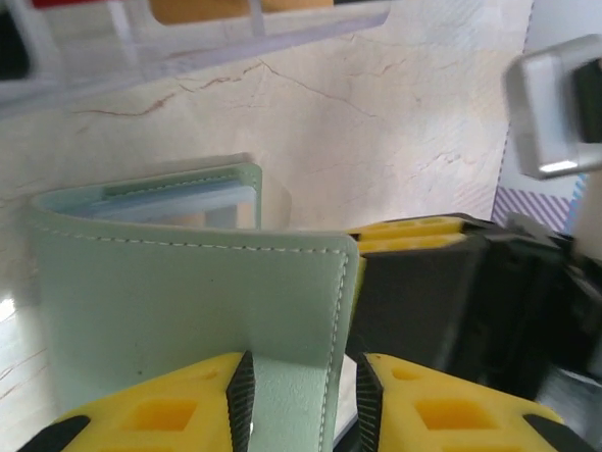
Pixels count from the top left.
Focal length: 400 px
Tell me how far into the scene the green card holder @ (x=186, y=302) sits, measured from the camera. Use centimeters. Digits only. 9.3
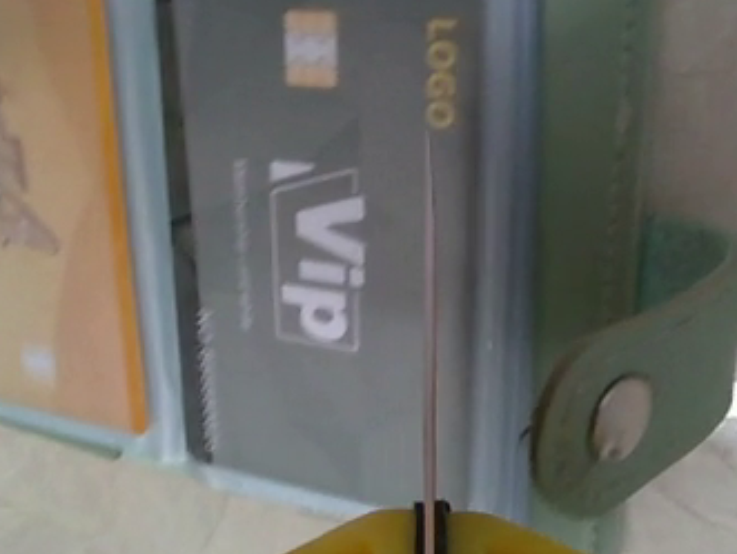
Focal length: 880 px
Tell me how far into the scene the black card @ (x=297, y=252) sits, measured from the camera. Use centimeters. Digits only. 14.1
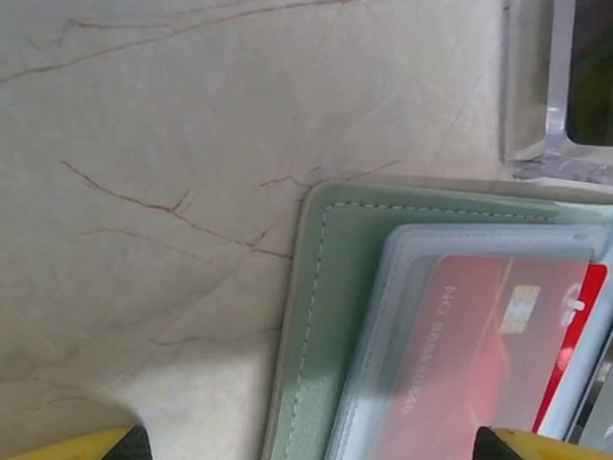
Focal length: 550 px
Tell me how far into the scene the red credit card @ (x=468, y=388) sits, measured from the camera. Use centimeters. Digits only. 11.2
